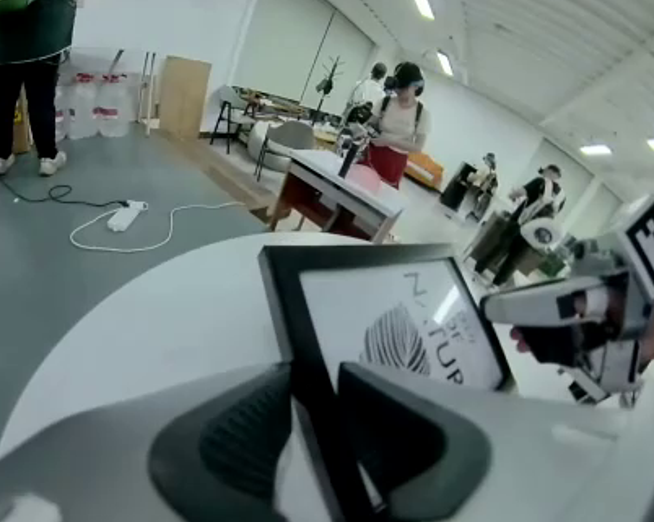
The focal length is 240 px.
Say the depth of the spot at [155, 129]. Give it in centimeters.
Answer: 198
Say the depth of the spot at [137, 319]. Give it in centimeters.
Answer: 14
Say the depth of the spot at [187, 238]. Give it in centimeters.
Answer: 107
